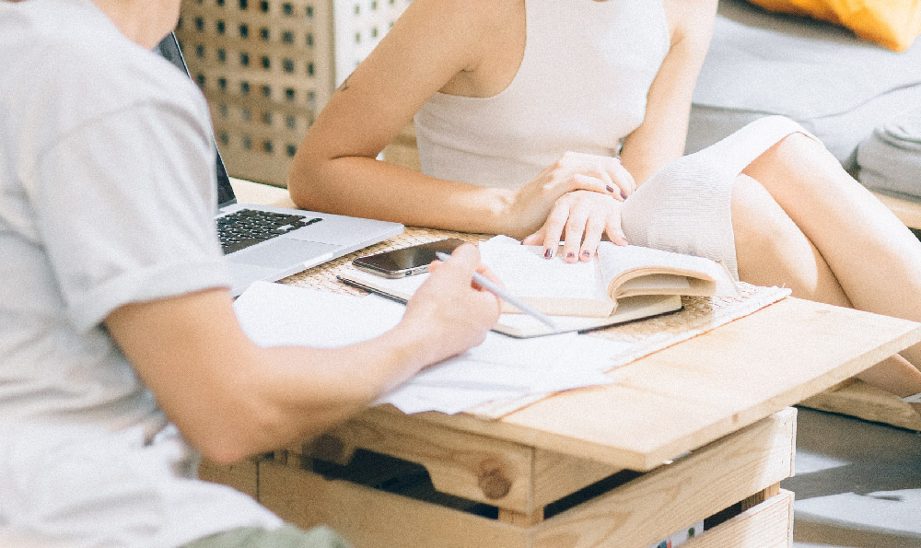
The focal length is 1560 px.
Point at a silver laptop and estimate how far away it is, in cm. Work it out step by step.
Location: (279, 227)
Opposite edges: (156, 50), (325, 262)
Size in the image = √((325 - 156)² + (262 - 50)²) = 271 px
Real size ≈ 28.6 cm
Depth = focal length · real size / size in the image = 1560 · 28.6 / 271 = 164.6 cm
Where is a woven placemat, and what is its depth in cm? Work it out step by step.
Location: (632, 331)
Opposite edges: (285, 279), (783, 297)
Size in the image = √((783 - 285)² + (297 - 279)²) = 498 px
Real size ≈ 46.0 cm
Depth = focal length · real size / size in the image = 1560 · 46.0 / 498 = 144.1 cm
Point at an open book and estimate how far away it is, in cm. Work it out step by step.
Location: (523, 320)
Opposite edges: (338, 276), (678, 309)
Size in the image = √((678 - 338)² + (309 - 276)²) = 342 px
Real size ≈ 31.3 cm
Depth = focal length · real size / size in the image = 1560 · 31.3 / 342 = 142.8 cm
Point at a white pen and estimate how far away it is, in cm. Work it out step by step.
Location: (507, 296)
Opposite edges: (436, 251), (558, 329)
Size in the image = √((558 - 436)² + (329 - 251)²) = 145 px
Real size ≈ 12.5 cm
Depth = focal length · real size / size in the image = 1560 · 12.5 / 145 = 134.5 cm
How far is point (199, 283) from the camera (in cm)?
113.4
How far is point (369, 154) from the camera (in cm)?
184.9
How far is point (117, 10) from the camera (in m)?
1.206
